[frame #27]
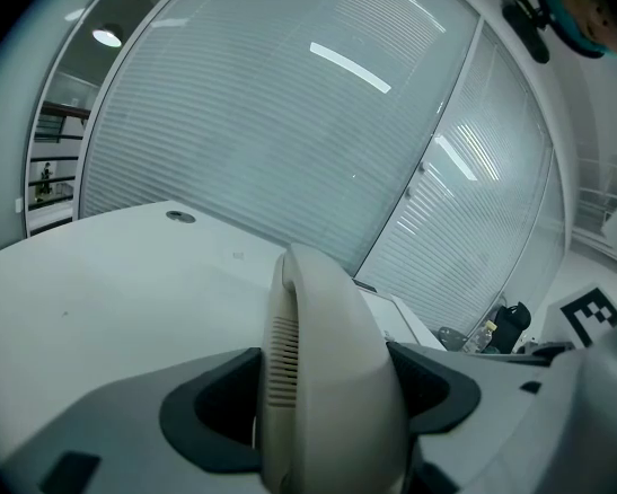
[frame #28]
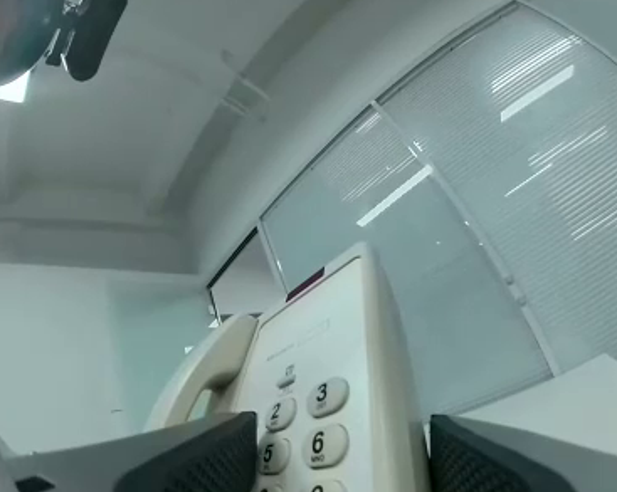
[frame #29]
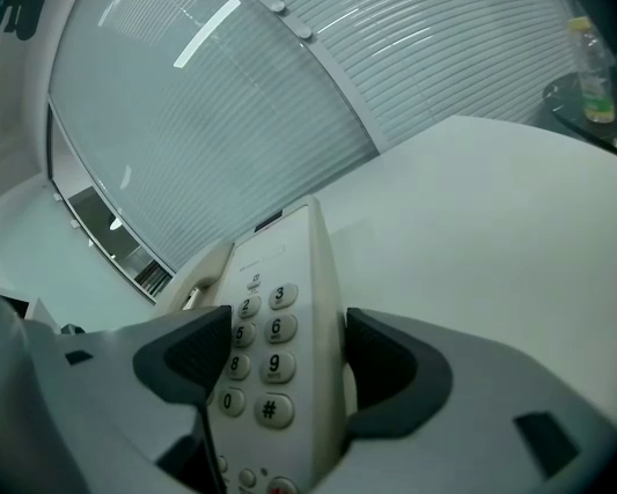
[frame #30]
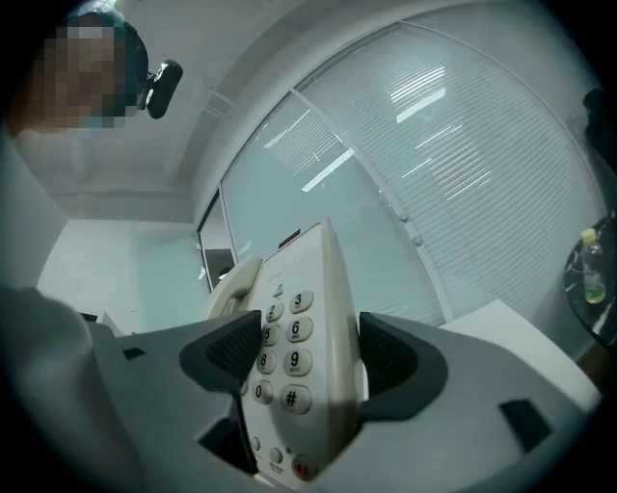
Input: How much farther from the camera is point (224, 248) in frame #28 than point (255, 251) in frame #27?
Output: 1776 millimetres
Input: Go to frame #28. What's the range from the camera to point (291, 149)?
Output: About 1765 millimetres
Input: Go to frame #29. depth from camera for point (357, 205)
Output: About 289 millimetres
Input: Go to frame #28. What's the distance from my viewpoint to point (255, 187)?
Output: About 1988 millimetres
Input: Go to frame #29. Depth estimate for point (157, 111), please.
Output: About 325 millimetres
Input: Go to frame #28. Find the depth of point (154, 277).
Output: About 2111 millimetres
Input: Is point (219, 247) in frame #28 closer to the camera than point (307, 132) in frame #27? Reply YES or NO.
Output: NO
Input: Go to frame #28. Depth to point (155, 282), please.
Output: About 2090 millimetres
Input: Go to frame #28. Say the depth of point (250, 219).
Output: About 1956 millimetres
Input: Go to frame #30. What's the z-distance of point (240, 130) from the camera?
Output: About 1117 millimetres
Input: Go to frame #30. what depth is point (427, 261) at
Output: About 420 millimetres
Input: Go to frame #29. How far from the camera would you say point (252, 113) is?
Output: About 351 millimetres
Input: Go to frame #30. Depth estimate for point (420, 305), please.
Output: About 443 millimetres
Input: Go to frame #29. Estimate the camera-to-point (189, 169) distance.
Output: About 453 millimetres
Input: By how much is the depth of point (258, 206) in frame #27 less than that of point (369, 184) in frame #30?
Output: 83 millimetres
